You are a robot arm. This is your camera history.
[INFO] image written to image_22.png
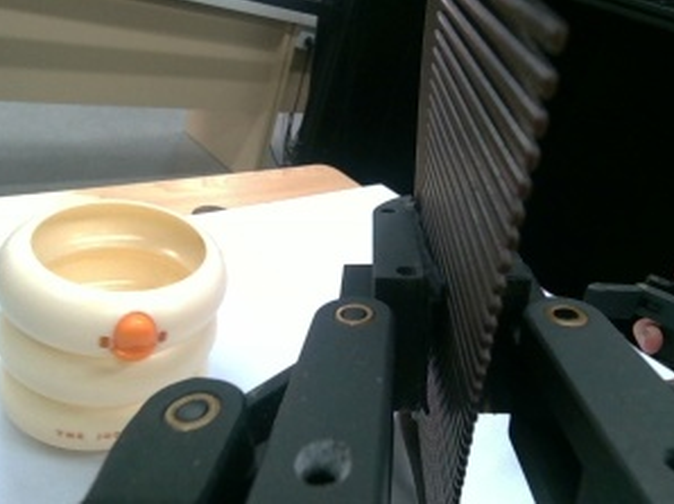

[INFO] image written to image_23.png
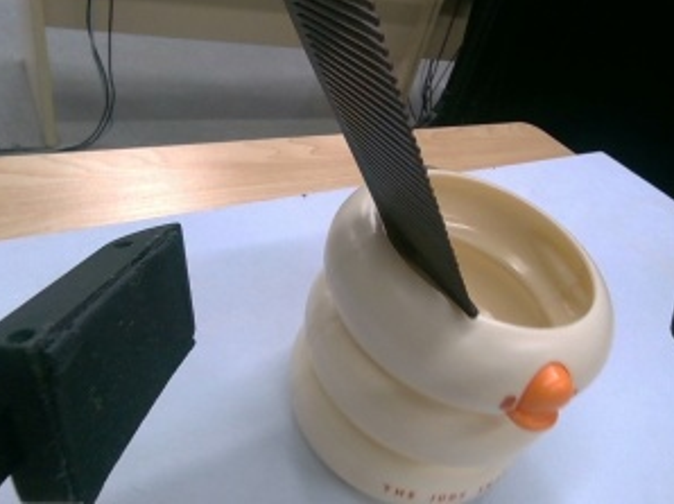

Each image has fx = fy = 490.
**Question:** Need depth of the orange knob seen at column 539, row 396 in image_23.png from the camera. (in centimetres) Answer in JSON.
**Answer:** {"estimate_cm": 13.5}

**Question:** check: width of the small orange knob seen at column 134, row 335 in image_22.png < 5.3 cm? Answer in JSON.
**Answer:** {"estimate": true}

